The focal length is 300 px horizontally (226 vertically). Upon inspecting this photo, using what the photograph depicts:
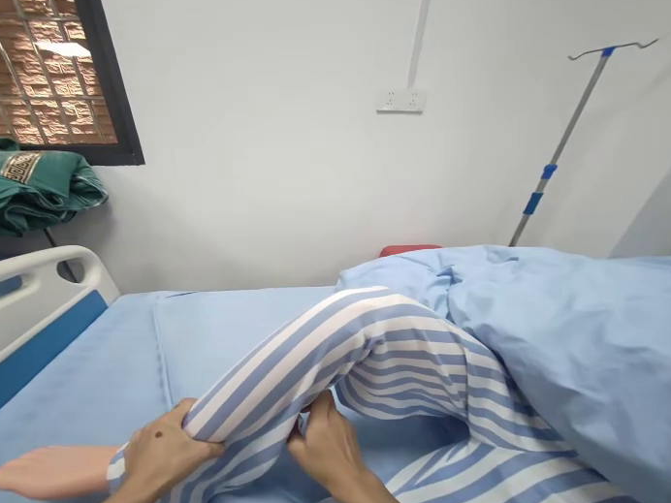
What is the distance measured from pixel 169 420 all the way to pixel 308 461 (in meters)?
0.17

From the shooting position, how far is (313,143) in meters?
1.21

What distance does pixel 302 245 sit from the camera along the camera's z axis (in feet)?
4.00

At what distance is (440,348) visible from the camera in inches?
12.80

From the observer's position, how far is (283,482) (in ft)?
1.14

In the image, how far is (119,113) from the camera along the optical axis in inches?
41.65

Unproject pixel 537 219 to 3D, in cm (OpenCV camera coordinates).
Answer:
(79.8, -15.6, 136.7)

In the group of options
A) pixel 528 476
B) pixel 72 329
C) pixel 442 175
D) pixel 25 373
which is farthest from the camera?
pixel 442 175

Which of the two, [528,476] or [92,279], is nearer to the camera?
[528,476]

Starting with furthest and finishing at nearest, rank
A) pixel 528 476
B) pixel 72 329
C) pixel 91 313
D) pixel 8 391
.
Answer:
pixel 91 313 > pixel 72 329 > pixel 8 391 > pixel 528 476

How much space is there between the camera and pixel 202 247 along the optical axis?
47.32 inches

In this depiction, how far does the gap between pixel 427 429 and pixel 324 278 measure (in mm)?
894

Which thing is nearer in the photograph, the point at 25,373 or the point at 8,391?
the point at 8,391

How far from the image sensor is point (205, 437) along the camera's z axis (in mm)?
293

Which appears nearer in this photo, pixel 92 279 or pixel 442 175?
pixel 92 279

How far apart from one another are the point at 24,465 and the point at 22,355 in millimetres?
353

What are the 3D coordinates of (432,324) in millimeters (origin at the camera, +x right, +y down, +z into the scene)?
(101, 105, 326)

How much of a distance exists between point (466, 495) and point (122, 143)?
1551mm

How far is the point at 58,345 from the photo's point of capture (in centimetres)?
58.1

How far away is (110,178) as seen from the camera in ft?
3.72

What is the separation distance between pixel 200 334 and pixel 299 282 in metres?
0.65

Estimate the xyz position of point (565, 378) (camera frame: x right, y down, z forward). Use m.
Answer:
(0.231, 0.172, 0.320)

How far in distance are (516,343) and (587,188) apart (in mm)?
1196
